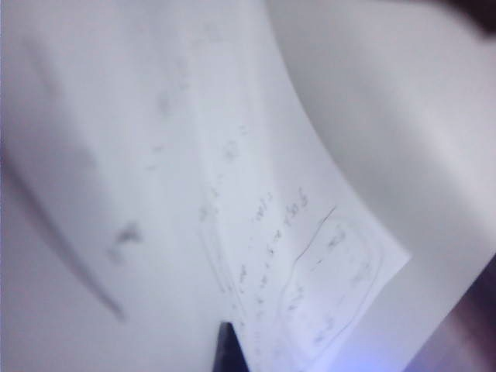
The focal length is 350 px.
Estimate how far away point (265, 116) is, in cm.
23.3
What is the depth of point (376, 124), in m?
0.265
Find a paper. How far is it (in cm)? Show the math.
Position in the image: (214, 170)
Edge pixels: (79, 253), (308, 121)
Size in pixels = √((308 - 79)² + (253 - 121)²) = 264 px
Real size ≈ 16.3 cm
Distance from the camera = focal length × real size / size in pixels = 350 × 16.3 / 264 = 21.6 cm
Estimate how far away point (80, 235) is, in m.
0.187
